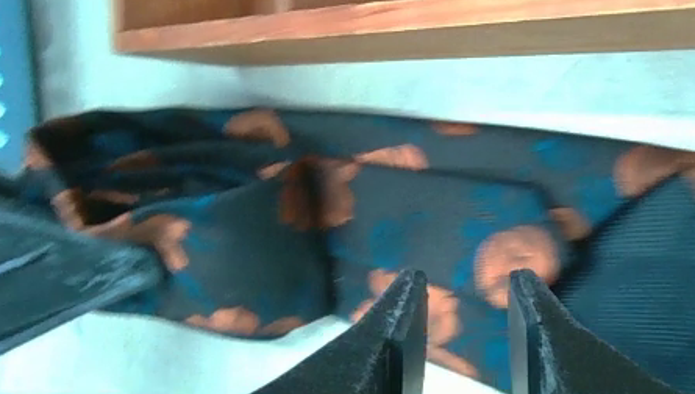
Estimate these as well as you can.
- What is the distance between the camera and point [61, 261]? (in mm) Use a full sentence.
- From the lens, point [61, 261] is about 231 mm away.
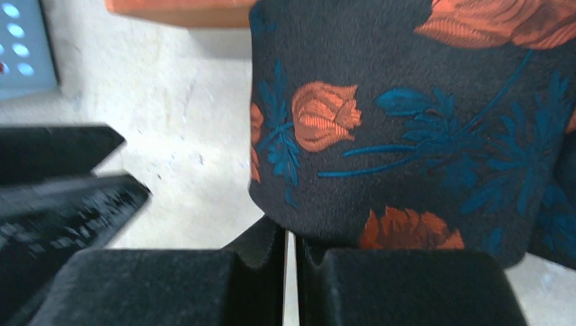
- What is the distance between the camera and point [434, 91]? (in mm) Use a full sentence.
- From the lens, point [434, 91] is about 66 mm away.
